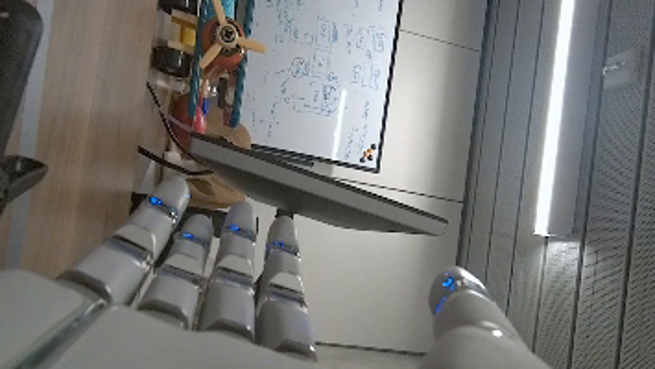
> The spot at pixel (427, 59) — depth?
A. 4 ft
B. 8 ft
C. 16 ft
B. 8 ft
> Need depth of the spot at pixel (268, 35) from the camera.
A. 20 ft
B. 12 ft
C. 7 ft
C. 7 ft
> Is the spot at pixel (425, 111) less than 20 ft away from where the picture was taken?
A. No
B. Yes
B. Yes
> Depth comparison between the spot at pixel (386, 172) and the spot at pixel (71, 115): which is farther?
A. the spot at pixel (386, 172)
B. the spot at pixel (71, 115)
A. the spot at pixel (386, 172)
